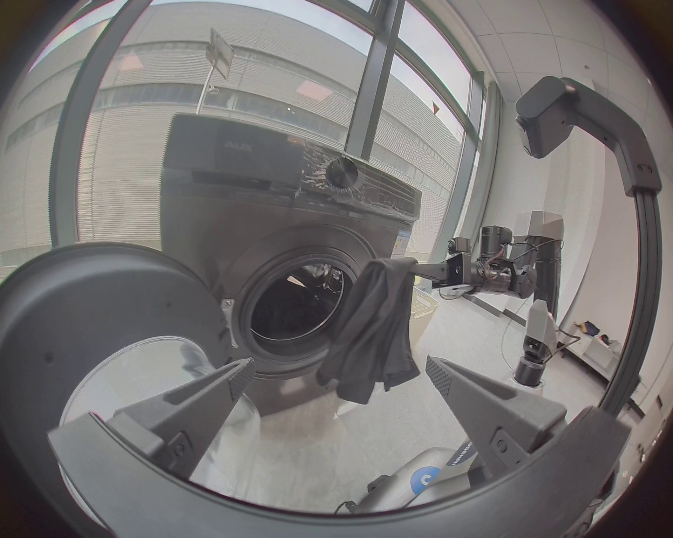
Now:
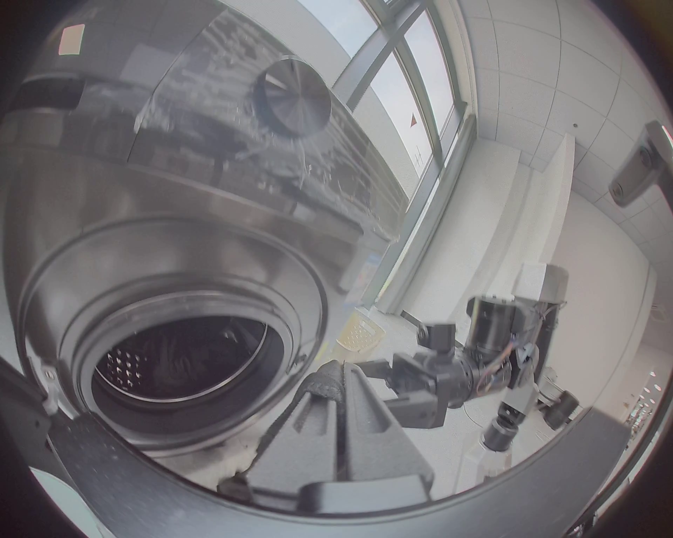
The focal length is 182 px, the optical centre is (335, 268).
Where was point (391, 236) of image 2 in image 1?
[411, 217]
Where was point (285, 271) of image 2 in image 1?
[348, 241]
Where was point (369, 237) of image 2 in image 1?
[395, 221]
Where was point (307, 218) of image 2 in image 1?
[356, 216]
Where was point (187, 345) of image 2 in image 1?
[290, 307]
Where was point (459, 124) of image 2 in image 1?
[483, 93]
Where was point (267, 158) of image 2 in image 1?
[337, 198]
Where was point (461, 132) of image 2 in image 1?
[487, 101]
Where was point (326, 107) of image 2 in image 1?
[354, 169]
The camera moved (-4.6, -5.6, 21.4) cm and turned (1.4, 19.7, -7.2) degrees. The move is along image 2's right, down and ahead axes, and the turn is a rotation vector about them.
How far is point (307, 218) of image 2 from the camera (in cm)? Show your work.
Match in image 1: (356, 216)
Lens distortion: small
With the camera's turn undone = (356, 216) rotated by (-1.4, -19.7, 7.2) degrees = (299, 219)
Shift in x = 299 - 307 = -8 px, too small to triangulate
Depth ≈ 17.5 cm
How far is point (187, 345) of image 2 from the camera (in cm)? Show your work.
Match in image 1: (290, 307)
Lens distortion: too large to triangulate
Depth ≈ 32.2 cm
